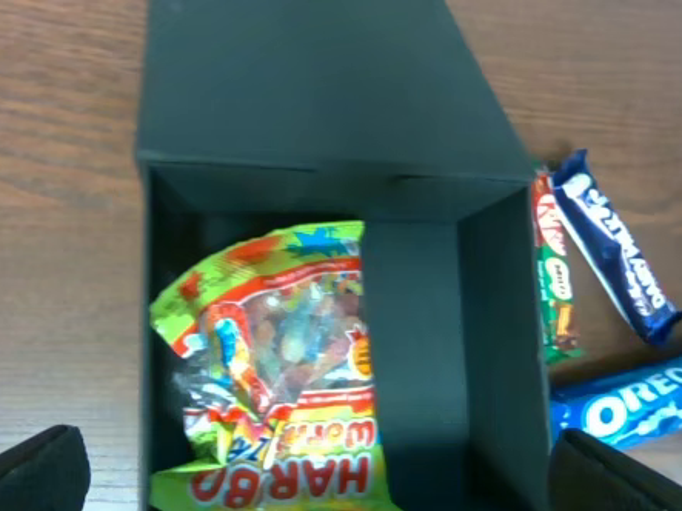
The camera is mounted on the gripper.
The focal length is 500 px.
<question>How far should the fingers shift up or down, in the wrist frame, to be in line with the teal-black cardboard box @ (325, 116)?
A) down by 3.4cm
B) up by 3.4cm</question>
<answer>B</answer>
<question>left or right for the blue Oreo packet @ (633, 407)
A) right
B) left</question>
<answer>A</answer>
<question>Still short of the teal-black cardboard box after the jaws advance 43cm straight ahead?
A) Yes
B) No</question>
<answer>B</answer>
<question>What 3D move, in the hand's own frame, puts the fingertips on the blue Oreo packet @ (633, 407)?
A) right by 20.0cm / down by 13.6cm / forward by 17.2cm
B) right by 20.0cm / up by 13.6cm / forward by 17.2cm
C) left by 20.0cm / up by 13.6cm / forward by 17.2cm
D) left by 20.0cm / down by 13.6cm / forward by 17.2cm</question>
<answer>A</answer>
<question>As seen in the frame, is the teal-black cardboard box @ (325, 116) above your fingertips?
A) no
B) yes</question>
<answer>B</answer>
